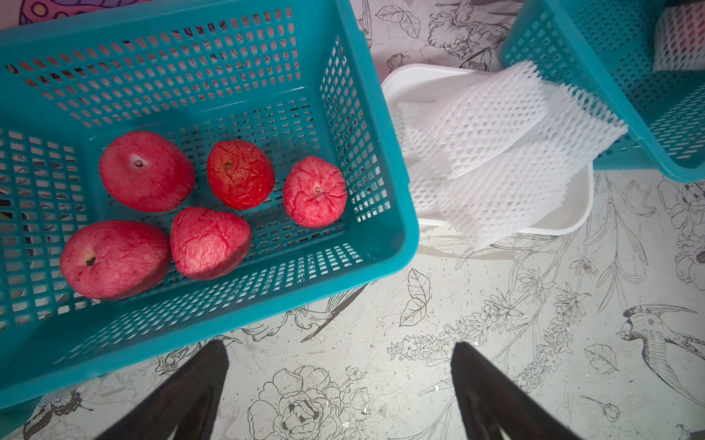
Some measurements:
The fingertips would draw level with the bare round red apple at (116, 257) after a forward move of one hundred twelve millimetres.
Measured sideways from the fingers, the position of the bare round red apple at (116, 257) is one hundred ninety-three millimetres left.
